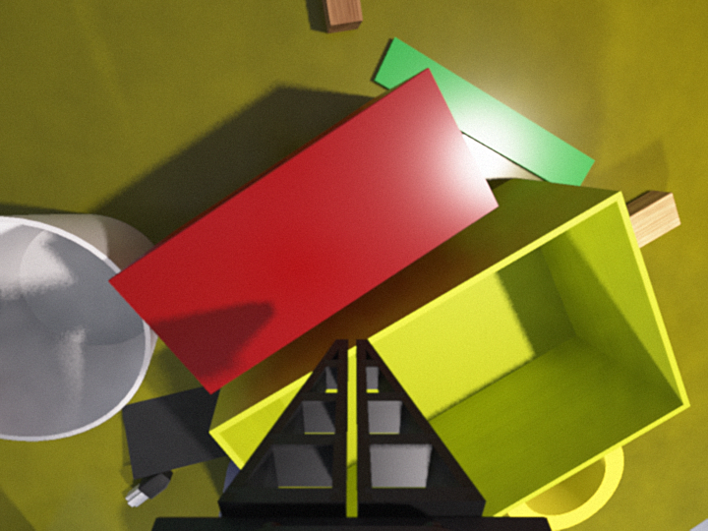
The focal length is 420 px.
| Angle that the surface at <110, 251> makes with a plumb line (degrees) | 7 |
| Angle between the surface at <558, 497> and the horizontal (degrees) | 90 |
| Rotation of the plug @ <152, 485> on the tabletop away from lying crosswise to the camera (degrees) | 37 |
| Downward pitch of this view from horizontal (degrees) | 72 |
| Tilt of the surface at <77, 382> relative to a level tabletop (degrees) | 82 |
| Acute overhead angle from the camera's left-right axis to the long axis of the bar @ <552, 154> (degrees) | 26 |
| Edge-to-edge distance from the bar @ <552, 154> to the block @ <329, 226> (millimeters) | 8 |
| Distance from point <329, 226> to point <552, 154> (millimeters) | 209 |
